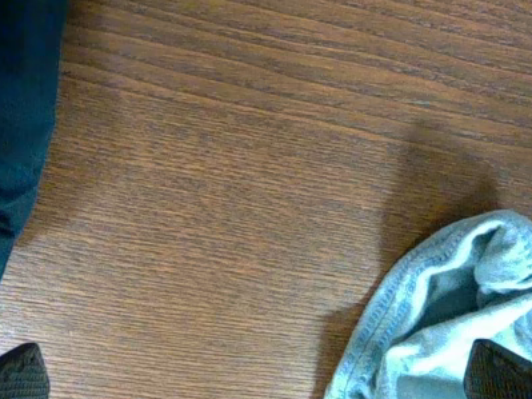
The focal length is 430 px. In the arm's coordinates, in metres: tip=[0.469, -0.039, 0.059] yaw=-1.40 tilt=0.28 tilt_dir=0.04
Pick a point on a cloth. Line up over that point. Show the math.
Cloth: pixel (486, 283)
Going straight down, the gripper lands at: (252, 270)
Error right in the picture ≈ 0.080 m
Error up in the picture ≈ -0.001 m
Picture right, in the arm's axes = (cos(yaw), sin(yaw)) = (cos(-1.40), sin(-1.40)) = (0.170, -0.985)
Picture up, in the arm's axes = (-sin(yaw), cos(yaw)) = (0.985, 0.170)
Move = error right × picture right + error up × picture up = 0.080 × (0.170, -0.985) + (-0.001) × (0.985, 0.170) = (0.013, -0.079) m
Target = tip + move = (0.469, -0.039) + (0.013, -0.079) = (0.482, -0.118) m
Distance to move = √(0.013² + (-0.079)²) = 0.080 m
Lined up already (within 0.02 m)? 0.080 ≥ 0.02, so no
